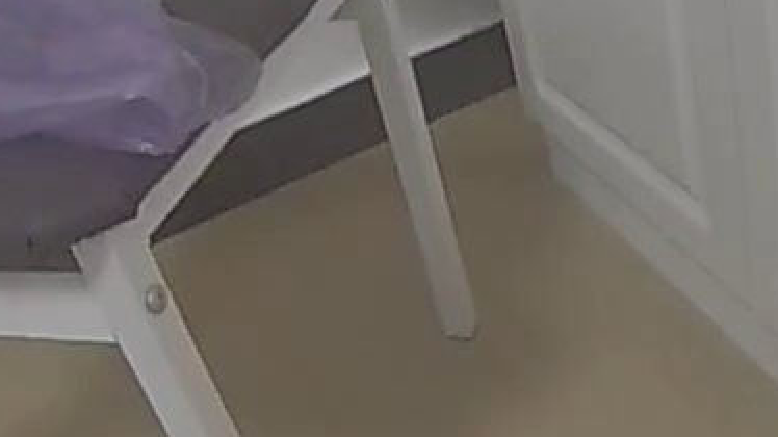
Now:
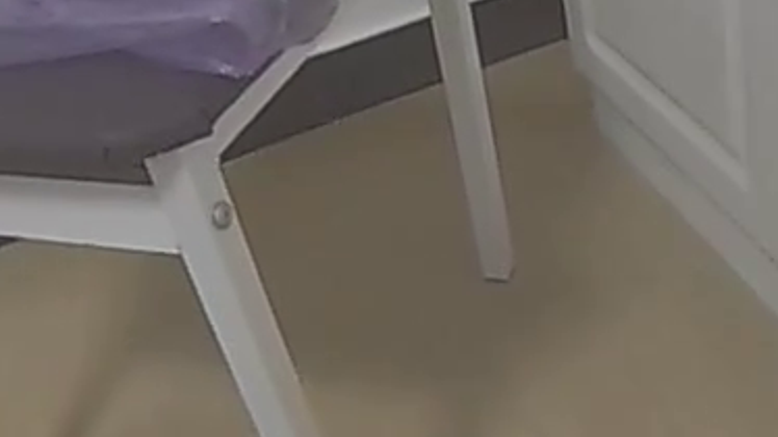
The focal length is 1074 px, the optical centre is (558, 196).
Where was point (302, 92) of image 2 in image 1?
[233, 164]
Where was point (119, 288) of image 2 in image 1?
[62, 378]
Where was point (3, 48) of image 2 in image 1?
out of view
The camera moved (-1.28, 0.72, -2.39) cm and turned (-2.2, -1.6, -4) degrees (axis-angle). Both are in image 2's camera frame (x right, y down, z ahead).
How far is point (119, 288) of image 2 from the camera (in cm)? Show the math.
Same point in image 1: (62, 378)
Lens distortion: too large to triangulate
Depth ≈ 109.4 cm
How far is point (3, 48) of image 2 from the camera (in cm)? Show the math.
Same point in image 1: out of view, so can't triangulate
Depth ≈ 52.2 cm
